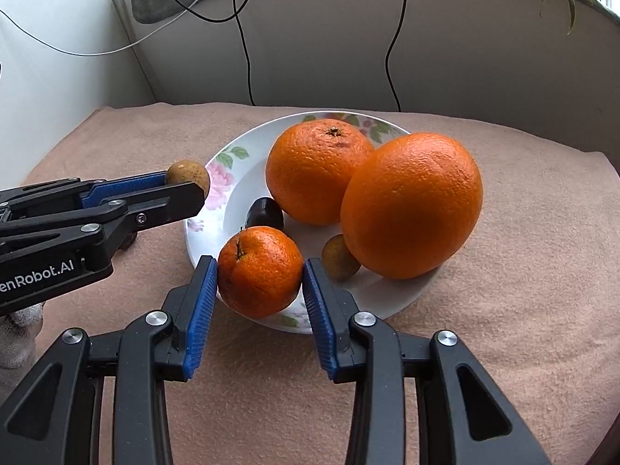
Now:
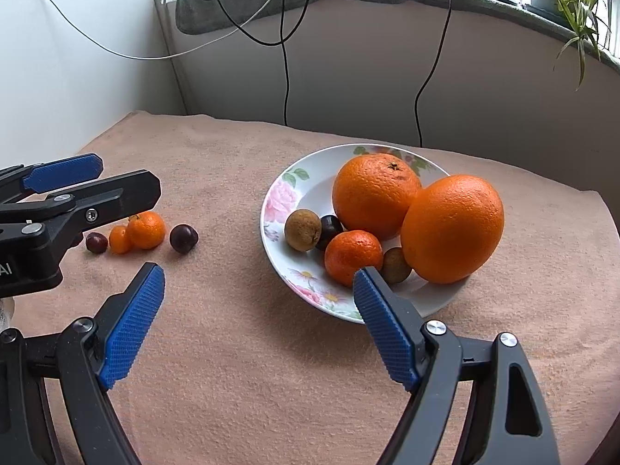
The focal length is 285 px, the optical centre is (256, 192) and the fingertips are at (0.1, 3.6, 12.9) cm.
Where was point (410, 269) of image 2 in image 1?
[356, 258]
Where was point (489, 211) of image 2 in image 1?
[454, 179]
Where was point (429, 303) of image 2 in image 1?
[390, 300]
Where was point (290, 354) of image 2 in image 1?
[217, 361]
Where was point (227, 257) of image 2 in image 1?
[164, 251]
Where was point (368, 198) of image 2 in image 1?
[299, 174]
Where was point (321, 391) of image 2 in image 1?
[249, 406]
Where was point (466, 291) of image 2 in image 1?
[442, 283]
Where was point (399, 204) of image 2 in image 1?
[339, 178]
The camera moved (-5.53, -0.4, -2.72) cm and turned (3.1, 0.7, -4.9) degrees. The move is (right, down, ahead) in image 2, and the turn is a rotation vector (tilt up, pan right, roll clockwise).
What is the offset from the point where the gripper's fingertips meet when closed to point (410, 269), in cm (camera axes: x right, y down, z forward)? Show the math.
Same point in image 1: (356, 258)
Lens distortion: too large to triangulate
Depth: about 17.6 cm
Right of the camera: about 10.9 cm
Down from the camera: about 5.4 cm
Offset = (right, down, depth) - fingertips = (10.9, 5.4, 17.6) - (0.1, 3.6, 12.9) = (10.8, 1.8, 4.7) cm
Between the fingers? no
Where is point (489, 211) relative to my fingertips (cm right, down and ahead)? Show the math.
Same point in image 1: (454, 179)
Lens distortion: too large to triangulate
Depth: about 12.5 cm
Right of the camera: about 13.6 cm
Down from the camera: about 1.1 cm
Offset = (right, down, depth) - fingertips = (13.6, 1.1, 12.5) - (0.1, 3.6, 12.9) = (13.5, -2.5, -0.4) cm
Between the fingers? no
